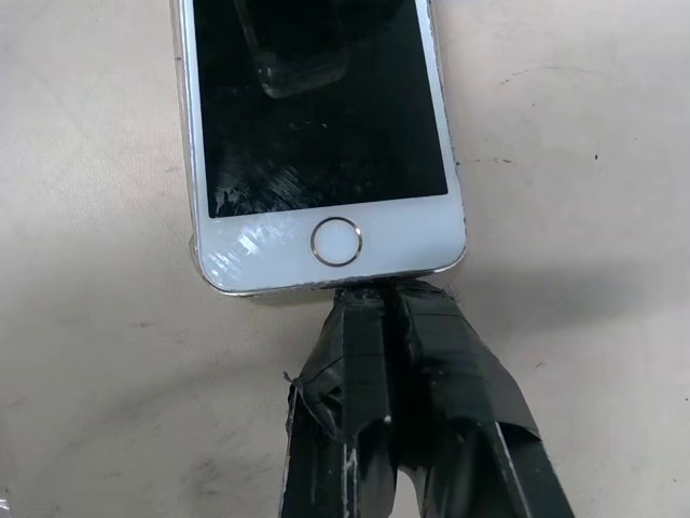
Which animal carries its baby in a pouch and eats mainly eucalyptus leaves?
the koala
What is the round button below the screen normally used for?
It is normally pressed to wake the device or go back to its home screen.
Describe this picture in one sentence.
A white smartphone with a dark screen lies on a pale, scuffed surface, with the black-taped fingers of a gripper at its bottom edge.
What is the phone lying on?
a pale, flat surface
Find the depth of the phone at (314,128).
9 cm
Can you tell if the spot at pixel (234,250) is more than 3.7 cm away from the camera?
Yes
